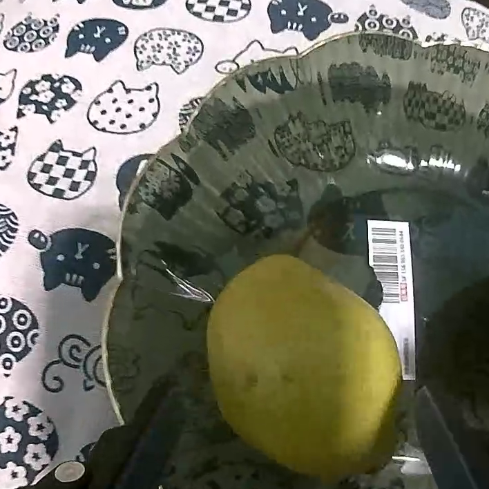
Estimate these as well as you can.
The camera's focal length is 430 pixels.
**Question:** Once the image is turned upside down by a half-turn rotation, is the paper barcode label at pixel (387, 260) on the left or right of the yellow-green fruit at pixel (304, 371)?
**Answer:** left

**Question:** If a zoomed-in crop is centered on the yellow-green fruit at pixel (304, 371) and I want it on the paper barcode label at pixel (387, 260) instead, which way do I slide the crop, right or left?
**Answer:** right

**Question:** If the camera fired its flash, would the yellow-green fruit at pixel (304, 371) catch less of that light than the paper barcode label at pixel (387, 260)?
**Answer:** no

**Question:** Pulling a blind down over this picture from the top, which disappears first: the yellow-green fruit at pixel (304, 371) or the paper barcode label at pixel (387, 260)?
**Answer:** the paper barcode label

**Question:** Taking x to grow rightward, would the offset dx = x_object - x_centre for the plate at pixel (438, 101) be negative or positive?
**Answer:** positive

